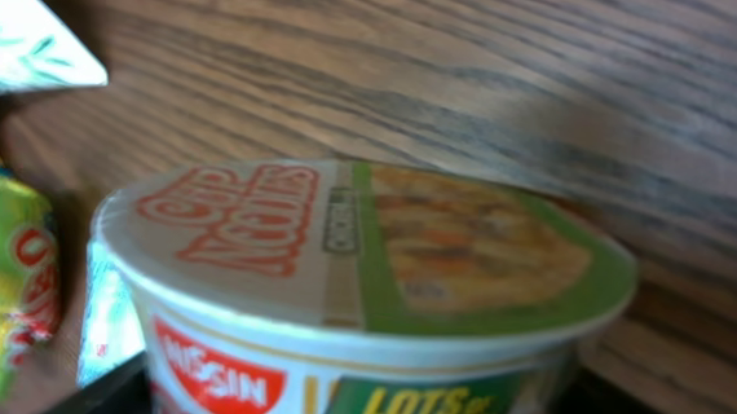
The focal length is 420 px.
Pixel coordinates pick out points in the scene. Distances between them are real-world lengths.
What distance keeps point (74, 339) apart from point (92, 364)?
9.5cm

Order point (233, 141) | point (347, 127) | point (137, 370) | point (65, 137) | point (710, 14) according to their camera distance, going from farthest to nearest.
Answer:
point (65, 137) > point (233, 141) > point (347, 127) > point (710, 14) > point (137, 370)

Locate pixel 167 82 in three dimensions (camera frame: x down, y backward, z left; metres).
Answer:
(-0.052, -0.173, 0.085)

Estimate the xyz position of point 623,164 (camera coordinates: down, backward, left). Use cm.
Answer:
(-1.1, -11.0, -6.5)

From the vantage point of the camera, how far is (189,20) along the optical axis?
6.51 inches

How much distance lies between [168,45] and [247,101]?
48 millimetres

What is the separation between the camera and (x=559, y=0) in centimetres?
11.3

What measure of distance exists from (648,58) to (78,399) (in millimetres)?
140

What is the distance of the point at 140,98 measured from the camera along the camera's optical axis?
0.180 m

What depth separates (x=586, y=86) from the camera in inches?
4.40

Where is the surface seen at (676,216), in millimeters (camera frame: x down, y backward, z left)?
(2, -106, -76)

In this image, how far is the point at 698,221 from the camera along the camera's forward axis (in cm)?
10.4

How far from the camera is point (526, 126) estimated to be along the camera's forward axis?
11.8 cm

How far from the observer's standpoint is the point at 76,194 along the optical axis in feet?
0.672

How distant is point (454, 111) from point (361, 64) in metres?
0.035

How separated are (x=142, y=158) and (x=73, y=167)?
0.175ft

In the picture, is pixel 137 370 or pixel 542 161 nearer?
pixel 137 370

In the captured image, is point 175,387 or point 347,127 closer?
point 175,387

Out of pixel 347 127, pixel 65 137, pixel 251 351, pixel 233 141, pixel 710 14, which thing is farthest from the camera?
pixel 65 137

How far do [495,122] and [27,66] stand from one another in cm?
20.1

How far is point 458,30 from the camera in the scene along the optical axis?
124 millimetres

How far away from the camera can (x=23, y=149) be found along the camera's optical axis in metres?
0.222

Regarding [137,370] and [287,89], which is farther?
[287,89]
